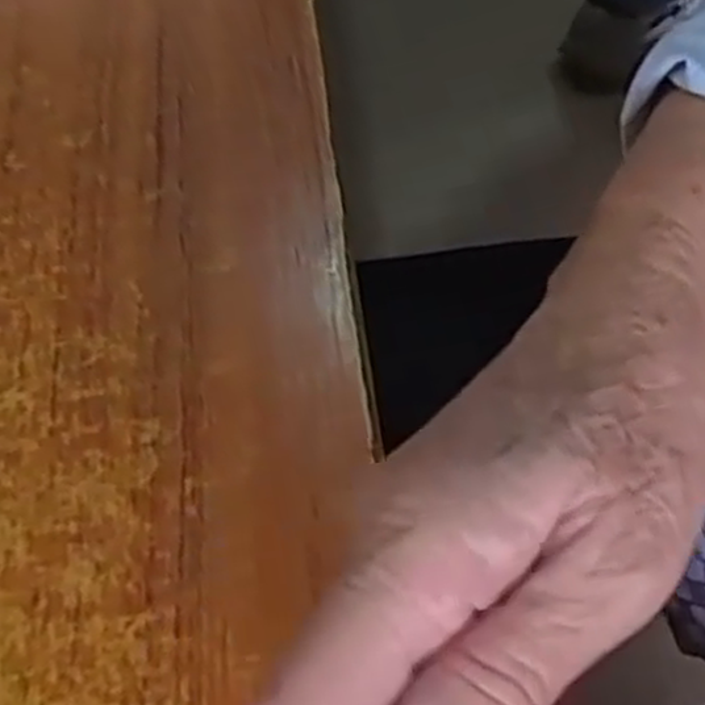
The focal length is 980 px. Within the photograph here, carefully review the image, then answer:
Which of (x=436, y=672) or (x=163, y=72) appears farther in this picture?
(x=163, y=72)

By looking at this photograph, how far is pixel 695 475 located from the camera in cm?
18.9

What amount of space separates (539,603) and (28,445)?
0.603 feet

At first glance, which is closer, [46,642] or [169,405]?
[46,642]

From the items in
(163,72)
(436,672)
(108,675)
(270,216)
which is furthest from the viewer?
(163,72)

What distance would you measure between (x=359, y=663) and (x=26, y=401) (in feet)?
0.581

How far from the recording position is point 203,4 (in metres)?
0.413

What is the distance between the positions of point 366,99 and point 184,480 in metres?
1.268

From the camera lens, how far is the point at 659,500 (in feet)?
0.609

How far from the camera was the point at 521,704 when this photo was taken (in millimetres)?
176

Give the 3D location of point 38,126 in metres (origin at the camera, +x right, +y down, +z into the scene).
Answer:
(-0.119, -0.087, 0.378)

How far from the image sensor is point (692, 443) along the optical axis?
0.191m

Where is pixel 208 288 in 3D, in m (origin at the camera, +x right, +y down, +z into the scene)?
(-0.048, -0.022, 0.331)

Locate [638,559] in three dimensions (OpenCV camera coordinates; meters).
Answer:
(0.053, 0.038, 0.181)

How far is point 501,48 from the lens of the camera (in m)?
1.516

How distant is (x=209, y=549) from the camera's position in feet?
0.936

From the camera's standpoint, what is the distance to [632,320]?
0.204 metres

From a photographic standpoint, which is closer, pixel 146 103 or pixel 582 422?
pixel 582 422

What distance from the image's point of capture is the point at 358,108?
58.34 inches

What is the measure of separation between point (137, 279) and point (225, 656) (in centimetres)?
12.9

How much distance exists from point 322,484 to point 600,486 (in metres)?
0.121

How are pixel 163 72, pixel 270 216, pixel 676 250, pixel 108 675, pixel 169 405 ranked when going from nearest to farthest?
1. pixel 676 250
2. pixel 108 675
3. pixel 169 405
4. pixel 270 216
5. pixel 163 72

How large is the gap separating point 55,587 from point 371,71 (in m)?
1.296
